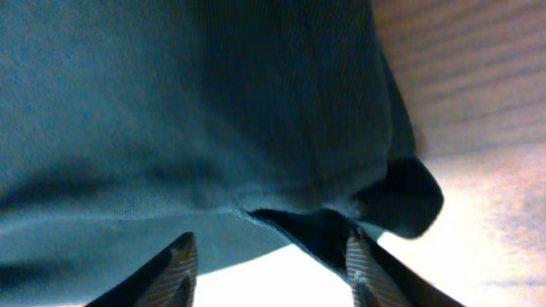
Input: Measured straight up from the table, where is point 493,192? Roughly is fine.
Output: 0 cm
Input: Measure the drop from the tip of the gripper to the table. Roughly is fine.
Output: 3 cm
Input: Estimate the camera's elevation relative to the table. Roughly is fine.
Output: 9 cm
